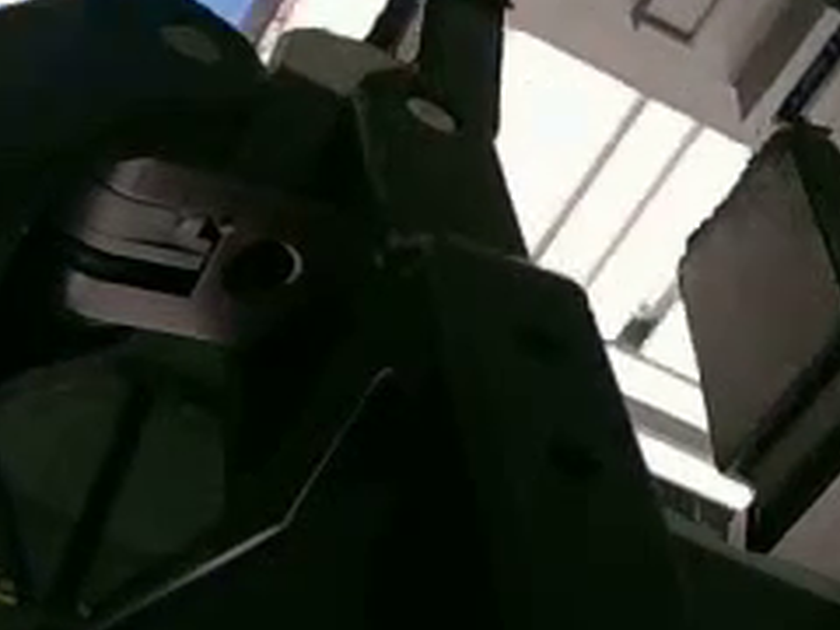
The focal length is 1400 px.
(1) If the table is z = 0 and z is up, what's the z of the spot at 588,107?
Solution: 0mm
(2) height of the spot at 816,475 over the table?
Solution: 225mm
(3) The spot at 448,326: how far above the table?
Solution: 249mm
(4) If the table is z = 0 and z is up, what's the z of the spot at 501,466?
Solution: 260mm
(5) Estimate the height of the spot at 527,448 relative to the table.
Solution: 258mm
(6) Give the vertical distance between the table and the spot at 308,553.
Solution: 261mm
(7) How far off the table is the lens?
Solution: 318mm
